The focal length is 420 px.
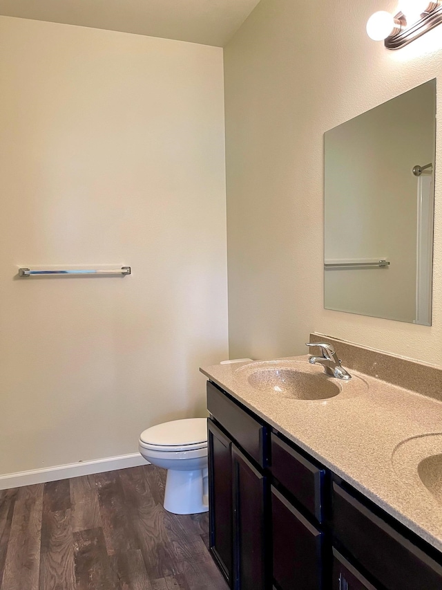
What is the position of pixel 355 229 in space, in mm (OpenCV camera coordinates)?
(523, -255, 1650)

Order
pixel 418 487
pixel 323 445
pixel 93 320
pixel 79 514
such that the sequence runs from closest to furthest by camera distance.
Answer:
pixel 418 487
pixel 323 445
pixel 79 514
pixel 93 320

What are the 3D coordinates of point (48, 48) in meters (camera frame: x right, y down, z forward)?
(-0.99, -1.41, 2.43)

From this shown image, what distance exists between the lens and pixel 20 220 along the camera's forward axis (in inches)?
95.7

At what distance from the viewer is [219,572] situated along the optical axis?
177 cm

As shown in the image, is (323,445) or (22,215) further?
(22,215)

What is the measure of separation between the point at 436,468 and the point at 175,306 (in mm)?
2044

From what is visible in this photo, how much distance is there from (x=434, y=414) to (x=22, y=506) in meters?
2.19

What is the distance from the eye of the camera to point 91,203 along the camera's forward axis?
2559mm

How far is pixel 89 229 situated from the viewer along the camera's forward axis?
8.41 feet

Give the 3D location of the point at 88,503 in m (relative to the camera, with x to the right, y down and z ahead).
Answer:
(-0.73, 1.14, 2.32)

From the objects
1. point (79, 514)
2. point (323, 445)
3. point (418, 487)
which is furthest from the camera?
point (79, 514)

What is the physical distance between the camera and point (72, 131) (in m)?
2.50

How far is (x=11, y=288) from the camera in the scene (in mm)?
2447

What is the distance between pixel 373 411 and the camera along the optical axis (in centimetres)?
119

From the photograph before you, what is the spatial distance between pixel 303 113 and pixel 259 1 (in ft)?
2.67

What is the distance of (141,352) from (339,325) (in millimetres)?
1424

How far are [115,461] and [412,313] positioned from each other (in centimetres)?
210

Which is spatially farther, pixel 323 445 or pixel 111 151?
pixel 111 151

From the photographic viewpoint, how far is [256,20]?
229 centimetres

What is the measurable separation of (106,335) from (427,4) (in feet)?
7.31

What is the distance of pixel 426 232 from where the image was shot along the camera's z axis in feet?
4.30
